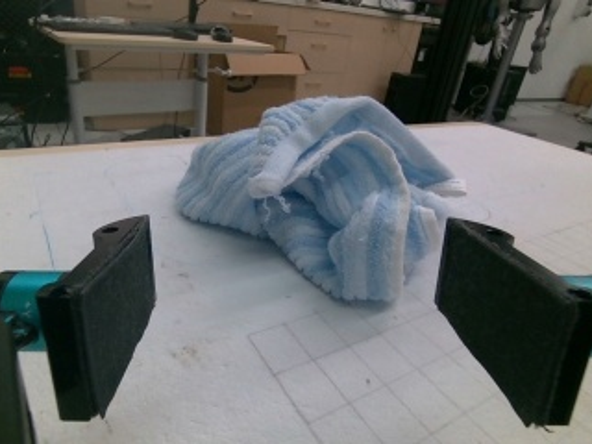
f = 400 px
<question>As seen in the photo, which lies farther from the camera: the spot at 76,367 or the spot at 304,123?</question>
<answer>the spot at 304,123</answer>
<question>As seen in the photo, which lies farther from the camera: the crumpled pale-blue ribbed terry towel near 322,209 or the spot at 298,52?</question>
<answer>the spot at 298,52</answer>
<question>As seen in the photo, which lies farther from the camera: the spot at 130,95 or the spot at 422,37?</question>
<answer>the spot at 422,37</answer>
<question>As seen in the photo, which lies farther from the camera: the spot at 339,49 or the spot at 135,32?</question>
<answer>the spot at 339,49</answer>
